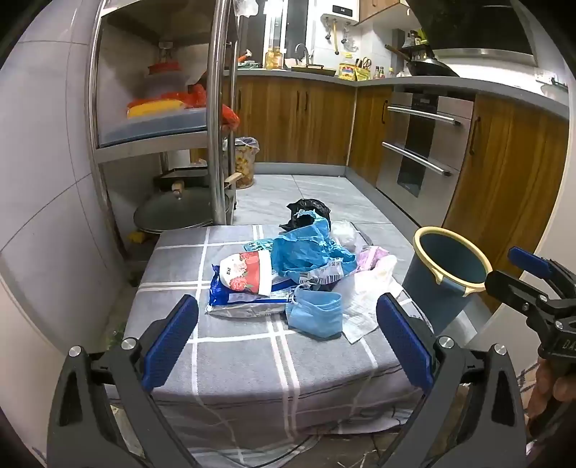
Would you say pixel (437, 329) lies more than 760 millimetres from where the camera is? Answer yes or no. No.
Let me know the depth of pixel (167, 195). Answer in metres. 0.711 metres.
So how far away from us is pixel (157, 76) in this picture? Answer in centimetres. 55.9 centimetres.
